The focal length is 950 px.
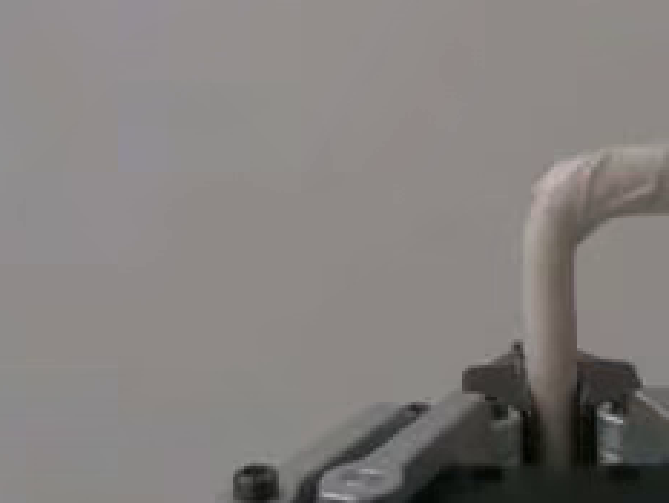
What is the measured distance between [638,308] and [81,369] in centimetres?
31.0

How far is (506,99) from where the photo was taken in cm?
51.4

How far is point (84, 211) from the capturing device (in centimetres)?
55.2

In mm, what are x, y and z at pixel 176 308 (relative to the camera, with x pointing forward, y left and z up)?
(549, 84, -30)

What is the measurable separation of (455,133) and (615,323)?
13.9 cm

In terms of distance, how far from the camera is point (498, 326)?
0.524 meters

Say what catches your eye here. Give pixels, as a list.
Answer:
- handle [552, 283]

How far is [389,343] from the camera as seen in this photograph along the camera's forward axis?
53.4cm

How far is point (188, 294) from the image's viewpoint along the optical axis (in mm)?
548

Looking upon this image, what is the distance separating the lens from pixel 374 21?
521 mm

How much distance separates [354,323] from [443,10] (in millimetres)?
181

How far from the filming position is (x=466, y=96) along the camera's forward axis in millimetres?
517

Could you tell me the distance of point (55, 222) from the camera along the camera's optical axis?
1.821ft

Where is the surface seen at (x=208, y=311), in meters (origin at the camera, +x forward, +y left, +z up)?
(0.547, 0.067, -0.032)

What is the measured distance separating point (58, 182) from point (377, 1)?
20.3 cm
